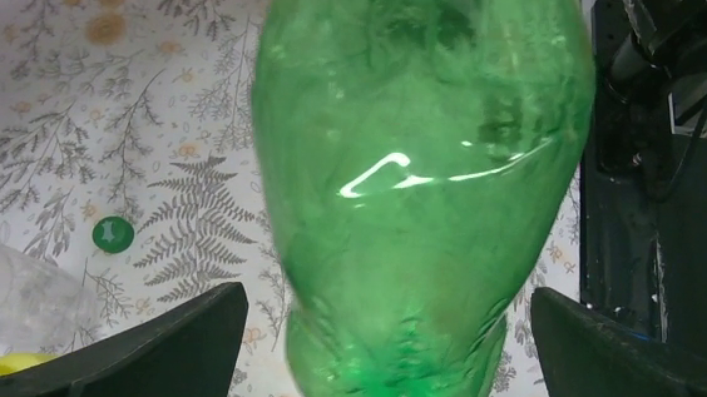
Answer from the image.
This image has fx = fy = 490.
Should a stitched panorama frame go on the right or left edge to reveal more space on the side of the gripper opposite the green cap located at (113, 233)?
A. right B. left
A. right

Is a rightward move in the image the correct choice for getting from the green bottle located at (424, 82) to the green cap located at (113, 233)?
A. yes B. no
B. no

Towing the green bottle located at (424, 82) and the green cap located at (113, 233) away from the lens together, is the green cap located at (113, 233) the trailing one?
A. yes B. no
B. no

